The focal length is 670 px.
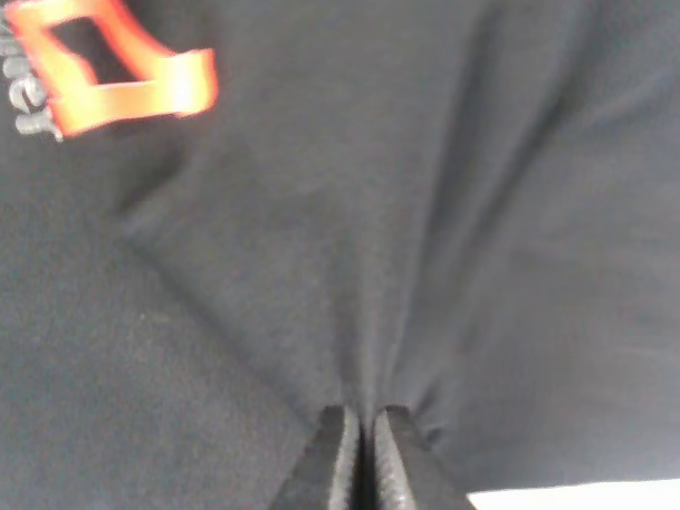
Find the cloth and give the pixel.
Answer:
[363, 267]

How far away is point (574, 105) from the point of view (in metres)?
0.212

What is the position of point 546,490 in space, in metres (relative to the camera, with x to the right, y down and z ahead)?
(0.075, 0.085, 0.245)

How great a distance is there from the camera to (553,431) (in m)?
0.239

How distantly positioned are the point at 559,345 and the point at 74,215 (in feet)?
0.531

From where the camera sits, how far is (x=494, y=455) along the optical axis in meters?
0.238

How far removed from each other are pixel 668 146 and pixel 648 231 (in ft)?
0.092

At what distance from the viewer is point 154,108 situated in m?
0.196

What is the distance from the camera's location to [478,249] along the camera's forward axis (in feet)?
0.716

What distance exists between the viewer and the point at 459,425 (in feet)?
0.762

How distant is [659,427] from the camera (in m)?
0.245

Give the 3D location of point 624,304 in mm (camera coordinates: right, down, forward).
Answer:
(97, 17, 232)

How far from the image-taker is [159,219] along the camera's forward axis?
7.95 inches

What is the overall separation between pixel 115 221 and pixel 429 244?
96 mm
